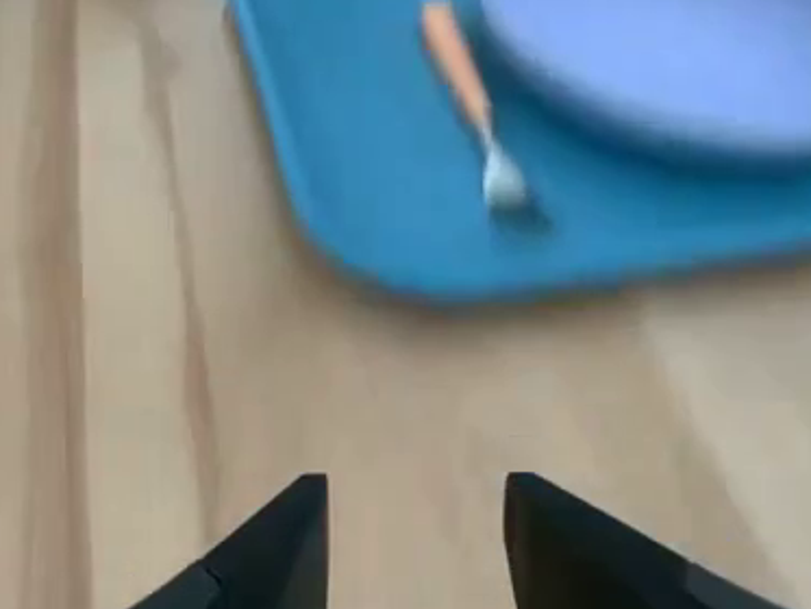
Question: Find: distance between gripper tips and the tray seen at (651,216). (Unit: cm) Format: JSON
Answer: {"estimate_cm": 28.2}

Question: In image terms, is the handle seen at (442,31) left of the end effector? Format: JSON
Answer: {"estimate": false}

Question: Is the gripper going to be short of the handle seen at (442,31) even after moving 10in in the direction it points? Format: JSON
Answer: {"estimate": true}

